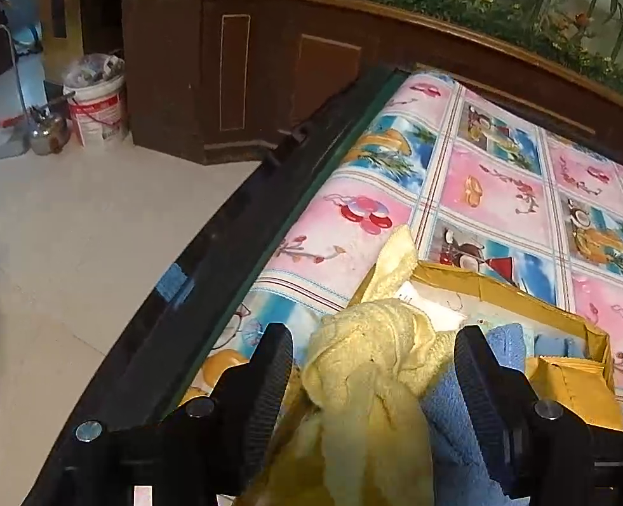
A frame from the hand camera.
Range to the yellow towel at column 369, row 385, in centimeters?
approximately 15.2 cm
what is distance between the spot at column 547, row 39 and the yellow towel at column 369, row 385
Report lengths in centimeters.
approximately 132.1 cm
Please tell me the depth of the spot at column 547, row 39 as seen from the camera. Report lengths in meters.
approximately 0.962 m
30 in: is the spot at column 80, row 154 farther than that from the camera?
yes
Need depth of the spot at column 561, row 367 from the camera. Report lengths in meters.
approximately 0.188 m
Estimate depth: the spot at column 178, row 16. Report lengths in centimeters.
approximately 114.2 cm
